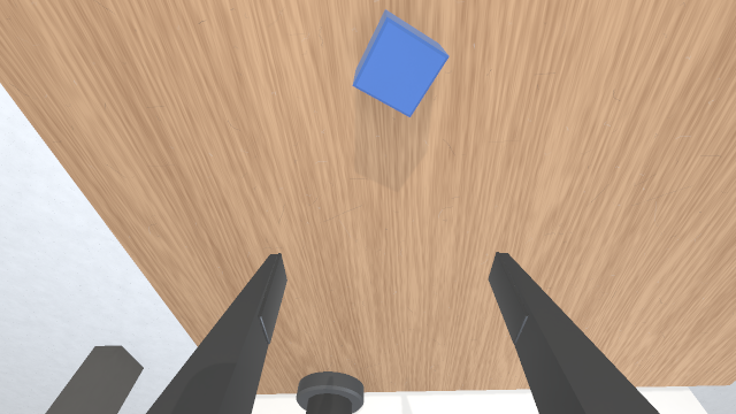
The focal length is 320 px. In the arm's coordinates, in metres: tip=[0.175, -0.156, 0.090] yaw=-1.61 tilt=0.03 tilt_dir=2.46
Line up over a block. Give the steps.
Block: at (399, 64)
Where the gripper would land: (382, 117)
Error right in the image: about 0.007 m
Error up in the image: about 0.040 m
Image right, in the arm's axes = (cos(yaw), sin(yaw)) = (cos(-1.61), sin(-1.61)) = (-0.039, -0.999)
Image up, in the arm's axes = (-sin(yaw), cos(yaw)) = (0.999, -0.039)
Move = error right * image right + error up * image up = 0.007 * (-0.039, -0.999) + 0.040 * (0.999, -0.039) = (0.040, -0.009) m
New position = tip + move = (0.175, -0.156) + (0.040, -0.009) = (0.215, -0.165) m
Length of the move = sqrt(0.040^2 + (-0.009)^2) = 0.041 m
Lined up before the move (within 0.02 m)? 0.041 >= 0.02, so no
